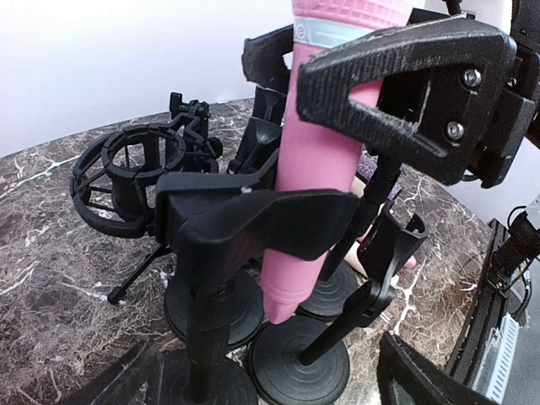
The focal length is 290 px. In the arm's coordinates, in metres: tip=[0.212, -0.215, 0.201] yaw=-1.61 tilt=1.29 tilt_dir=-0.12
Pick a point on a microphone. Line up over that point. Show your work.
Microphone: at (319, 158)
Going straight down, the gripper lands: below the picture
Gap right in the picture: about 0.006 m
Gap up in the picture: about 0.051 m
Picture right, in the arm's axes = (cos(yaw), sin(yaw)) = (cos(-1.61), sin(-1.61)) = (-0.039, -0.999)
Picture up, in the arm's axes = (-sin(yaw), cos(yaw)) = (0.999, -0.039)
Move = gap right * picture right + gap up * picture up = 0.006 * (-0.039, -0.999) + 0.051 * (0.999, -0.039) = (0.051, -0.008) m
New position = tip + move = (0.212, -0.215) + (0.051, -0.008) = (0.263, -0.223) m
Length of the move = sqrt(0.051^2 + (-0.008)^2) = 0.052 m
Already lined up (within 0.02 m)? 0.052 >= 0.02, so no
